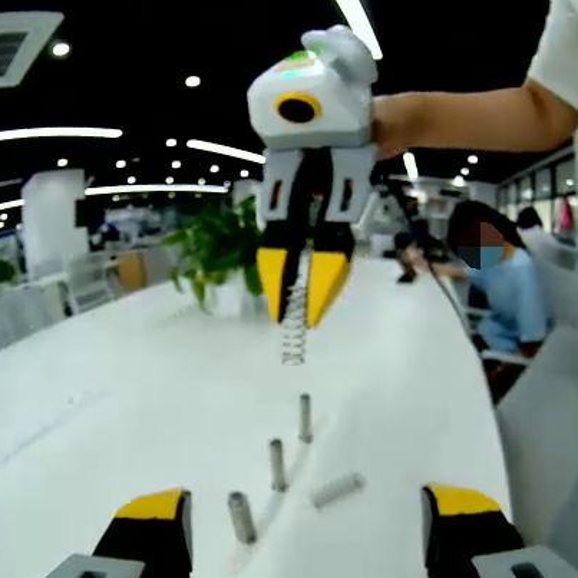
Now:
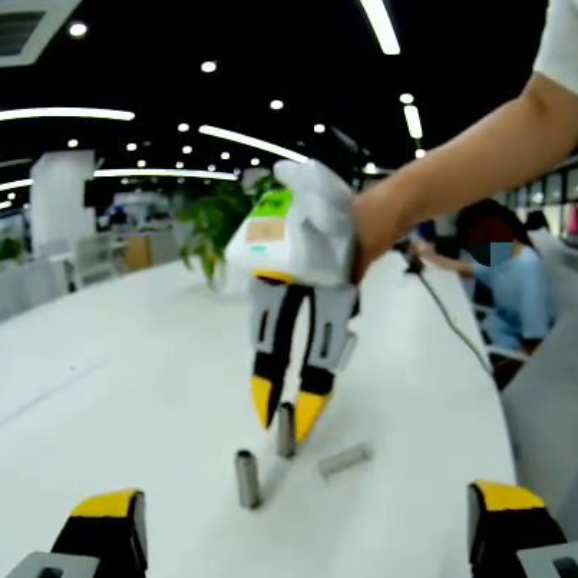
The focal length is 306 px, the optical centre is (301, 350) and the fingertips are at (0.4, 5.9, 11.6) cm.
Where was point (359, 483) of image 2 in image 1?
[351, 513]
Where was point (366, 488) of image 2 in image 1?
[358, 517]
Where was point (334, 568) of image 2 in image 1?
out of view
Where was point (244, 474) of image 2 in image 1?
[238, 513]
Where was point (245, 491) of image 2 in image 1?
[241, 528]
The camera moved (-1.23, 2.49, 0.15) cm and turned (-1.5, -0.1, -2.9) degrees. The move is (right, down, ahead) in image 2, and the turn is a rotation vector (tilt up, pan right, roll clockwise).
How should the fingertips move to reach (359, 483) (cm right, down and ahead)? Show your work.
Match in image 1: (351, 513)
Lens distortion: too large to triangulate
Estimated depth ≈ 24.2 cm
Right of the camera ≈ 5.0 cm
Down from the camera ≈ 11.5 cm
From the fingertips = (right, down, depth) − fingertips = (5.0, 11.5, 24.2) − (0.4, 5.9, 11.6) = (4.6, 5.6, 12.6) cm
If I closed now, would that point be between the fingertips? no
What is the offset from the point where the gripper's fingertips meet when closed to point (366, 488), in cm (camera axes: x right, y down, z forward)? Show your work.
Match in image 1: (358, 517)
Lens distortion: too large to triangulate
Estimated depth ≈ 23.6 cm
Right of the camera ≈ 5.5 cm
Down from the camera ≈ 11.7 cm
From the fingertips = (right, down, depth) − fingertips = (5.5, 11.7, 23.6) − (0.4, 5.9, 11.6) = (5.1, 5.8, 12.0) cm
If I closed now, would that point be between the fingertips? no
